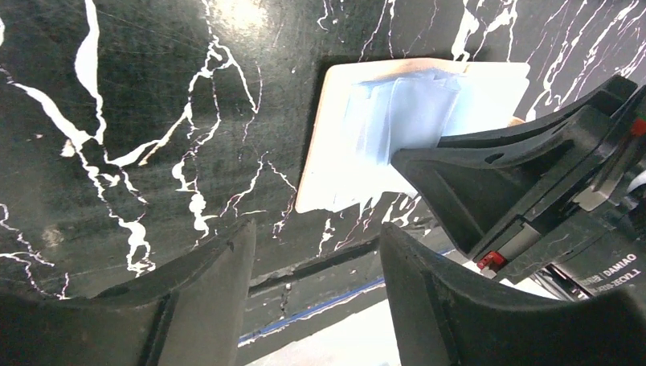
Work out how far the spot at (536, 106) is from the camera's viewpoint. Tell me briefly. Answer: Roughly 31.9 centimetres from the viewpoint.
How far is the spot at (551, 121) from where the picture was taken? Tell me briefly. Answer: Maybe 16.8 centimetres.
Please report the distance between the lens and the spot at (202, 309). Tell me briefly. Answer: About 8.4 centimetres.
